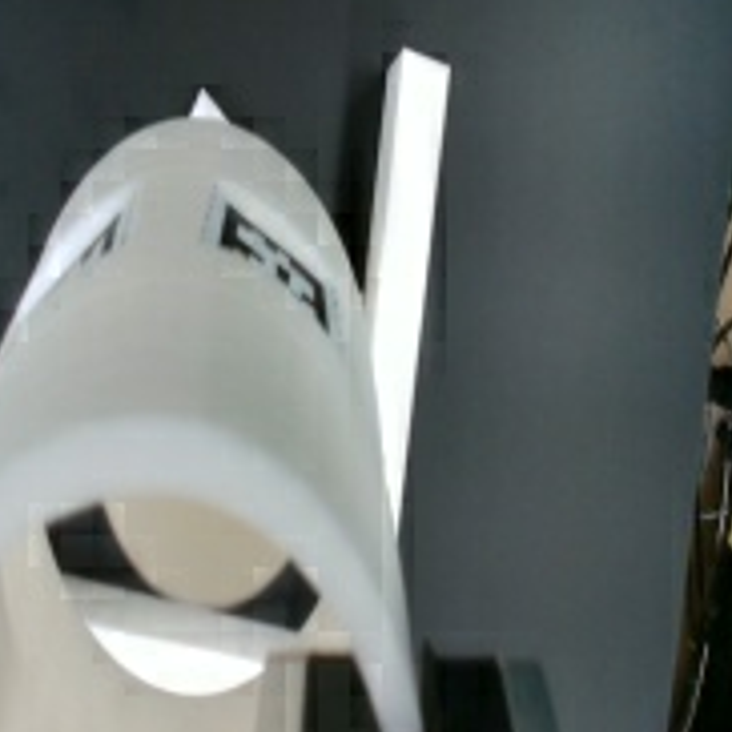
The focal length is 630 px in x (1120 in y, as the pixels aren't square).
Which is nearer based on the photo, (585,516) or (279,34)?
(279,34)

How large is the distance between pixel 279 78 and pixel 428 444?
0.389 feet

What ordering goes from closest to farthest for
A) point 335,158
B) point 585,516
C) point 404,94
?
point 404,94 < point 335,158 < point 585,516

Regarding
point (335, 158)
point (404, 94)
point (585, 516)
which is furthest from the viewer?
point (585, 516)

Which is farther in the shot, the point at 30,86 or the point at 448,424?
the point at 448,424

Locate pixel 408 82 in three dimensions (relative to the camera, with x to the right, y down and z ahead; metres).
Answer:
(0.018, -0.067, 0.265)

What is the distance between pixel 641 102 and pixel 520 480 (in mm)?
121

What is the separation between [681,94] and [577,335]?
3.42 inches

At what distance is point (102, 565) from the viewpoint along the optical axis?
10.99 inches

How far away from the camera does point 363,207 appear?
0.969 ft

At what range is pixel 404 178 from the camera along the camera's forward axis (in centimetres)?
26.6

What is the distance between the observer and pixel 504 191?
307 millimetres

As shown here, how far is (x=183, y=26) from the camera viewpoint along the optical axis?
10.92 inches

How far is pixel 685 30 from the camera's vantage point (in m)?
0.32

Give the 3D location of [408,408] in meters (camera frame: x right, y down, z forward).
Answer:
(0.018, 0.010, 0.271)

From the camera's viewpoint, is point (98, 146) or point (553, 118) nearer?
point (98, 146)

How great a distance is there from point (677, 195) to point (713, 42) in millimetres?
47

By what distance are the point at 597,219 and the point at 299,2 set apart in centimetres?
15.6

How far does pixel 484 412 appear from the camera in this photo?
31.0 cm

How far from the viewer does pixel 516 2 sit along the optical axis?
30.5 cm

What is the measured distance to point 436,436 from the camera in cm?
30.6

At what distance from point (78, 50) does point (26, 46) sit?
0.068 feet

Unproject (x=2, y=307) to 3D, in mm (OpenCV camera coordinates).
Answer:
(-154, -14, 268)
